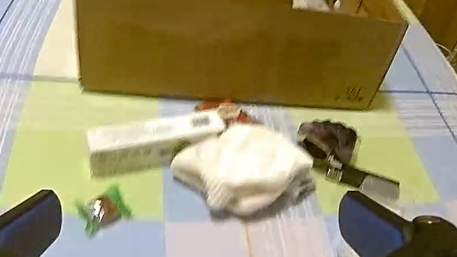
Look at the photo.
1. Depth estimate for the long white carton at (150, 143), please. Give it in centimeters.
37.3
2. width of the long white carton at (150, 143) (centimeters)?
4.4
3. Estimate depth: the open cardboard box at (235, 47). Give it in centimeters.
42.2
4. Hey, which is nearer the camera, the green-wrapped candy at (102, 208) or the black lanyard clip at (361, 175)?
green-wrapped candy
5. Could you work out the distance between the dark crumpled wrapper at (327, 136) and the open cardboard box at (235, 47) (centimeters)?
12.7
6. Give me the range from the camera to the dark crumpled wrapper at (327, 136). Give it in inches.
16.0
